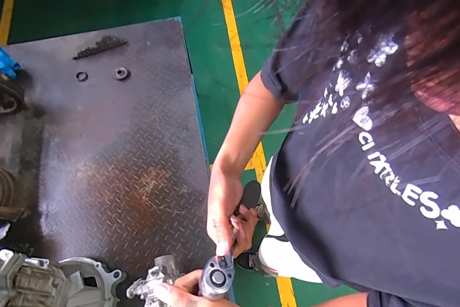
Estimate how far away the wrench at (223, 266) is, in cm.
39.4
